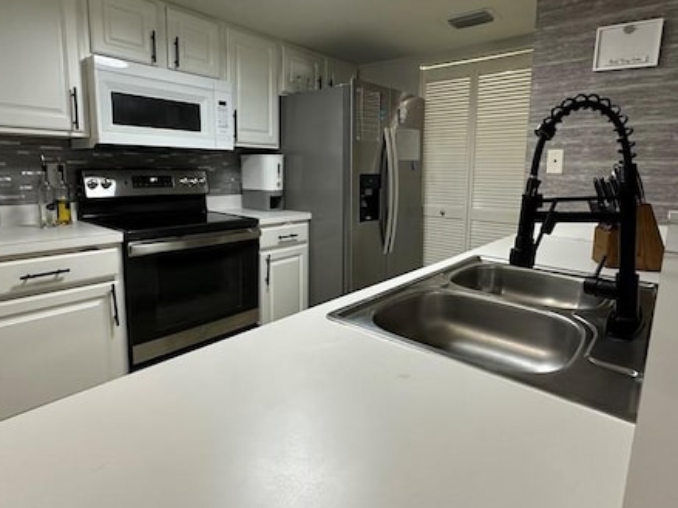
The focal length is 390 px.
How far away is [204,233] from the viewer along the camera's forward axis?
206cm

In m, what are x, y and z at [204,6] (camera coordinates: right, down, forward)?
(-0.76, -1.42, 2.14)

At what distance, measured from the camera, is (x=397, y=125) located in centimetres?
273

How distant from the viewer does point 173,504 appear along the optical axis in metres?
0.37

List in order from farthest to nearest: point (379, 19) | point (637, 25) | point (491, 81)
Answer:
point (491, 81), point (379, 19), point (637, 25)

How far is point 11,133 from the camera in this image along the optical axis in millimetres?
1737

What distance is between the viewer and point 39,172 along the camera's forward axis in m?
2.03

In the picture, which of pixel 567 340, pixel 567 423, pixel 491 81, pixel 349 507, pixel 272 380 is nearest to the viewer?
pixel 349 507

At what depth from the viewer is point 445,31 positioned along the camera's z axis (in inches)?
98.7

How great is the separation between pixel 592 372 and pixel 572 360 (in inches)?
1.8

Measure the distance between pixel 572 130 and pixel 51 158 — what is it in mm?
2651

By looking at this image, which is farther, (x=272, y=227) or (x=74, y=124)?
(x=272, y=227)

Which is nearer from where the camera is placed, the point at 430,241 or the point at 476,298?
the point at 476,298

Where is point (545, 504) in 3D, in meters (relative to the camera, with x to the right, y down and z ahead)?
(0.19, 0.22, 0.37)

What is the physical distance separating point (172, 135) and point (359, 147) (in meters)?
1.09

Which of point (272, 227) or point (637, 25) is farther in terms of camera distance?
point (272, 227)

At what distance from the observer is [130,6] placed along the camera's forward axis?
1962 millimetres

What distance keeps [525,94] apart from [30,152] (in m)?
2.98

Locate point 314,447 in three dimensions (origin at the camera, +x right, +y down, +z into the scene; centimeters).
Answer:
(-3, 21, 45)

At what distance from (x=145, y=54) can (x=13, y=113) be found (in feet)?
2.28

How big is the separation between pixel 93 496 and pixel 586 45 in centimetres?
230

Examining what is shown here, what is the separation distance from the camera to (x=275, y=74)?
2.68m

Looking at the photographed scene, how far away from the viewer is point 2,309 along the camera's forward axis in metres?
1.53
